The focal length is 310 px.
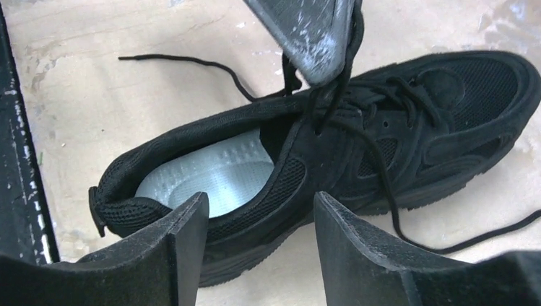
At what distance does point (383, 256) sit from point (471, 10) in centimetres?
33.2

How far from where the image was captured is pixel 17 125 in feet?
0.935

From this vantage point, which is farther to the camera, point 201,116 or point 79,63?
point 79,63

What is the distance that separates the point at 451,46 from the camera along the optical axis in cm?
29.3

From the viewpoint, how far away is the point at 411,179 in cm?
18.6

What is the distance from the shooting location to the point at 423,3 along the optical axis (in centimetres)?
31.7

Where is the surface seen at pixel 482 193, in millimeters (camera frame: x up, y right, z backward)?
(-31, 159, -235)

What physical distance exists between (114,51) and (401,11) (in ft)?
0.951

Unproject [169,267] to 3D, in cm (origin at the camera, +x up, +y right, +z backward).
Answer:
(-3.2, -2.8, -8.5)

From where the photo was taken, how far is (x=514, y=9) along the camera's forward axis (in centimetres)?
30.6

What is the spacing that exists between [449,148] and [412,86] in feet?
0.142

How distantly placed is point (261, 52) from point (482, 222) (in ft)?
0.764

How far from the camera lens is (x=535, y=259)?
0.111 ft

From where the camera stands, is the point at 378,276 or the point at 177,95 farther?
the point at 177,95

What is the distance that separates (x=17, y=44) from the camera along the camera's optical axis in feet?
1.091

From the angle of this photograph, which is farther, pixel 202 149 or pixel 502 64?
pixel 502 64

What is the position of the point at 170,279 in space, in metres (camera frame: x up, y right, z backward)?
(-0.036, -0.028, -0.086)

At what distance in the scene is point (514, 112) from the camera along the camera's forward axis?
0.183 meters

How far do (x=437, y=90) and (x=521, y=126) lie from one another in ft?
0.179

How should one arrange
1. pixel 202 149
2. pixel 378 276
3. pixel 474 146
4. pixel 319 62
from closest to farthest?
pixel 378 276
pixel 319 62
pixel 202 149
pixel 474 146

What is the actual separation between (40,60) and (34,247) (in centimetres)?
19.7

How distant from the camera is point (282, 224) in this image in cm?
15.3

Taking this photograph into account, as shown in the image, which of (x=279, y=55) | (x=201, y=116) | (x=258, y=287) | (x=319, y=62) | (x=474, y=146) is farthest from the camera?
(x=279, y=55)
